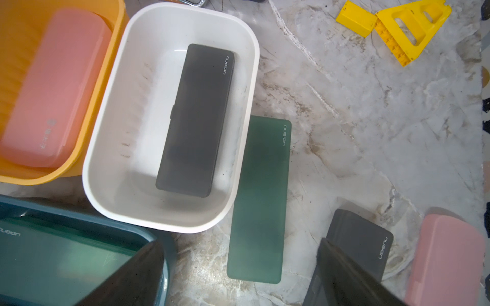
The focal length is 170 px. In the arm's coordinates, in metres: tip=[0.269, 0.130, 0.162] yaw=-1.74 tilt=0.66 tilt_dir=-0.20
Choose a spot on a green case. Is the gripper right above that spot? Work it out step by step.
Green case: at (259, 208)
Spot straight below the gripper: (240, 215)
Offset right in the image ≈ 0.024 m
Offset up in the image ≈ 0.008 m
Image right, in the arm's axes = (cos(yaw), sin(yaw)) = (cos(-1.74), sin(-1.74)) = (-0.168, -0.986)
Image up, in the arm's axes = (-sin(yaw), cos(yaw)) = (0.986, -0.168)
Move = offset right × image right + offset up × image up = 0.024 × (-0.168, -0.986) + 0.008 × (0.986, -0.168) = (0.004, -0.025) m
Target = tip + move = (0.269, 0.130) + (0.004, -0.025) = (0.273, 0.105) m
Length of the move = √(0.004² + (-0.025)²) = 0.025 m
Lined up (within 0.02 m)? 0.025 ≥ 0.02, so no
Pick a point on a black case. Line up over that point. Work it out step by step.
Black case: at (186, 172)
Spot straight below the gripper: (240, 215)
Offset right in the image ≈ -0.069 m
Offset up in the image ≈ 0.049 m
Image right, in the arm's axes = (cos(yaw), sin(yaw)) = (cos(-1.74), sin(-1.74)) = (-0.168, -0.986)
Image up, in the arm's axes = (-sin(yaw), cos(yaw)) = (0.986, -0.168)
Move = offset right × image right + offset up × image up = -0.069 × (-0.168, -0.986) + 0.049 × (0.986, -0.168) = (0.060, 0.060) m
Target = tip + move = (0.269, 0.130) + (0.060, 0.060) = (0.329, 0.190) m
Length of the move = √(0.060² + 0.060²) = 0.085 m
Lined up to begin with (within 0.02 m)? 0.085 ≥ 0.02, so no
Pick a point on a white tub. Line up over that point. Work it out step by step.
White tub: at (123, 158)
Spot straight below the gripper: (240, 215)
Offset right in the image ≈ -0.155 m
Offset up in the image ≈ 0.067 m
Image right, in the arm's axes = (cos(yaw), sin(yaw)) = (cos(-1.74), sin(-1.74)) = (-0.168, -0.986)
Image up, in the arm's axes = (-sin(yaw), cos(yaw)) = (0.986, -0.168)
Move = offset right × image right + offset up × image up = -0.155 × (-0.168, -0.986) + 0.067 × (0.986, -0.168) = (0.092, 0.142) m
Target = tip + move = (0.269, 0.130) + (0.092, 0.142) = (0.361, 0.272) m
Length of the move = √(0.092² + 0.142²) = 0.169 m
Lined up to begin with (within 0.02 m)? 0.169 ≥ 0.02, so no
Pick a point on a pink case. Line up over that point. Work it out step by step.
Pink case: at (43, 126)
Spot straight below the gripper: (240, 215)
Offset right in the image ≈ -0.256 m
Offset up in the image ≈ 0.103 m
Image right, in the arm's axes = (cos(yaw), sin(yaw)) = (cos(-1.74), sin(-1.74)) = (-0.168, -0.986)
Image up, in the arm's axes = (-sin(yaw), cos(yaw)) = (0.986, -0.168)
Move = offset right × image right + offset up × image up = -0.256 × (-0.168, -0.986) + 0.103 × (0.986, -0.168) = (0.145, 0.235) m
Target = tip + move = (0.269, 0.130) + (0.145, 0.235) = (0.414, 0.365) m
Length of the move = √(0.145² + 0.235²) = 0.276 m
Lined up to begin with (within 0.02 m)? 0.276 ≥ 0.02, so no
